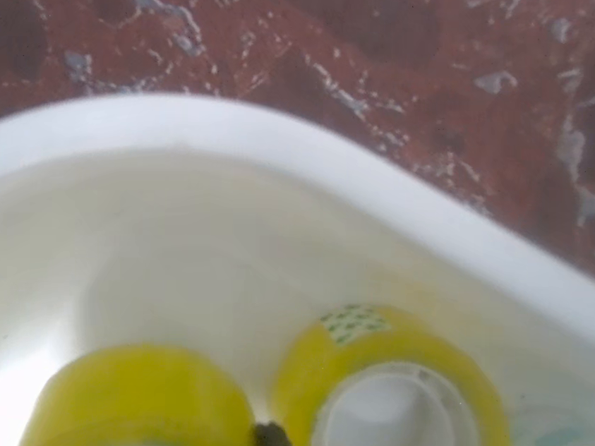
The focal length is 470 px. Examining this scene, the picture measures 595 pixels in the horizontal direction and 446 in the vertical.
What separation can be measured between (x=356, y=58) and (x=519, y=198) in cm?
5.2

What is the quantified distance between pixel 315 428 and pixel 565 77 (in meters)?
0.10

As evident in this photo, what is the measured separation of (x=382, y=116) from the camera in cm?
11.9

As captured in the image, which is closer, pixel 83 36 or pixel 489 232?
pixel 83 36

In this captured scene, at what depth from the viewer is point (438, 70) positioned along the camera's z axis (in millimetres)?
120

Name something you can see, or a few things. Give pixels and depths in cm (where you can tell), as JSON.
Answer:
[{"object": "held roll", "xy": [127, 392], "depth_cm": 8.1}, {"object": "white shallow plastic tub", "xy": [141, 119]}]

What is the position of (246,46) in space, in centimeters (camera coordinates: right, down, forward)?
(-1.3, -4.0, 11.2)

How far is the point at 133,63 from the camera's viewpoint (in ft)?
0.35

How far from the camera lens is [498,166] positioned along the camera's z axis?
12.5cm

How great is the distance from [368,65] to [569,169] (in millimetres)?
55

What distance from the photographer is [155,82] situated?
10.9 cm

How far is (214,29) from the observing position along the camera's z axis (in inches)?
4.33

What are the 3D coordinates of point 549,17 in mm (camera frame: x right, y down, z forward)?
(60, -47, 123)

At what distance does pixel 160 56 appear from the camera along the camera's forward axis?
4.27 inches

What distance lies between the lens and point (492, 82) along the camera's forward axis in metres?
0.12

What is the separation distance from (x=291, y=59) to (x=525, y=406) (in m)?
0.10

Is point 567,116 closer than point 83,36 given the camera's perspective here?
No
